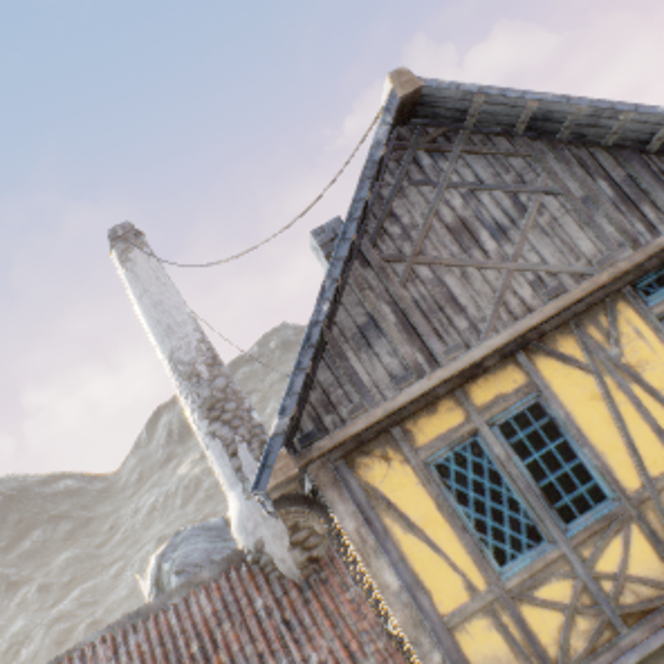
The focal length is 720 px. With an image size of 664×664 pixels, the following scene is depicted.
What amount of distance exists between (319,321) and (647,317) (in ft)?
12.0

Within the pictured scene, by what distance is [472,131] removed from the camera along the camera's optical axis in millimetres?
8394

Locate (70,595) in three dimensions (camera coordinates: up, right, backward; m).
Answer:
(-28.94, -29.15, -78.86)

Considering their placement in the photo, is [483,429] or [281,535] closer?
[483,429]

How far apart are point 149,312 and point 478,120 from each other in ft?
23.8

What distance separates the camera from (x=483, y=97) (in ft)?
25.7

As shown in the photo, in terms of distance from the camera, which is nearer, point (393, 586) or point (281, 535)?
point (393, 586)

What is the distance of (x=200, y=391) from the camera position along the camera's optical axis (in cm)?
1254

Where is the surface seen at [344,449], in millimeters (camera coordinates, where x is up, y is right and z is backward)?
(-1191, 93, -7528)

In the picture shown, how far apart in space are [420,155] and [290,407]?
3.45 meters

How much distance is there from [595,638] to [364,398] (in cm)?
306

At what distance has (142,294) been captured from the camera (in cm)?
1312

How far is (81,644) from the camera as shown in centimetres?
1156

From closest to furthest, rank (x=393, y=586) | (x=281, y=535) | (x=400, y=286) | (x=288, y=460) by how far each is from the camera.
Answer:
(x=288, y=460), (x=393, y=586), (x=400, y=286), (x=281, y=535)

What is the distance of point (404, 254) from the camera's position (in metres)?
7.92

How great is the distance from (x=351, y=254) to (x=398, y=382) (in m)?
1.43

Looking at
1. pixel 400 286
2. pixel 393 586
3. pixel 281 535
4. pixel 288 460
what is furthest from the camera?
pixel 281 535

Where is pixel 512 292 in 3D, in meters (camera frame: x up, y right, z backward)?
(0.45, 1.89, -7.88)

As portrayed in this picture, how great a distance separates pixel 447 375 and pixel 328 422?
1312mm

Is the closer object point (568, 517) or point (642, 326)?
point (568, 517)

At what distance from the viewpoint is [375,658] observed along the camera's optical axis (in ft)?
32.9

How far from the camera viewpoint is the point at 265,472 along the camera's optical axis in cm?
656

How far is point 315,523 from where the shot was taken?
33.6ft
